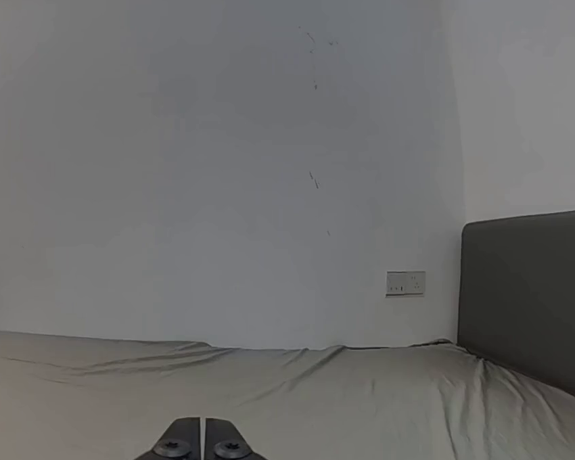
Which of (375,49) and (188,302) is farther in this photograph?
(375,49)

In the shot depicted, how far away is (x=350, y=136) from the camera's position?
153.3cm

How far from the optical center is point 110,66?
4.597 ft

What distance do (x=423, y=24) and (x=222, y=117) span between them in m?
1.073

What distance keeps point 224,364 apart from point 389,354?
611 millimetres

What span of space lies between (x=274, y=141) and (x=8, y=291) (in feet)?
4.150

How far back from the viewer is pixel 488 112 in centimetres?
140.7

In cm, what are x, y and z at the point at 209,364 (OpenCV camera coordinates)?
(-24.2, 43.7, 117.5)

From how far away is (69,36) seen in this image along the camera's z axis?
4.519 feet

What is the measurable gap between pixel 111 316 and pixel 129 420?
2.389 feet

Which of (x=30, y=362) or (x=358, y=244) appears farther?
(x=358, y=244)

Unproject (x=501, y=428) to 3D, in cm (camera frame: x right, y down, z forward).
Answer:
(50.8, 43.0, 72.8)

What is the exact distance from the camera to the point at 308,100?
1.516 meters

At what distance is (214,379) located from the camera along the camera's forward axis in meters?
1.040

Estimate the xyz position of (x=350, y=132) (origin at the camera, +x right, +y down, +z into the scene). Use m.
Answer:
(0.261, -0.393, 1.533)

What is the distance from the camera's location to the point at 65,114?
1.361 meters

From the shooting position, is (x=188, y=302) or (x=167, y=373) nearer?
(x=167, y=373)

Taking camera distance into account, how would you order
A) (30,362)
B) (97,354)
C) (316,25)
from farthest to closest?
(316,25) → (97,354) → (30,362)

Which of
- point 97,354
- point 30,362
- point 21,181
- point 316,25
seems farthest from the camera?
point 316,25

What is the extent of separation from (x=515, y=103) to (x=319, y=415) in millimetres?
1239

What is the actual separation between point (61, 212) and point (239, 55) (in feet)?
3.182

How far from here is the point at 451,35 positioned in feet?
5.232

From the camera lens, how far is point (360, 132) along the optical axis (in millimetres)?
1540
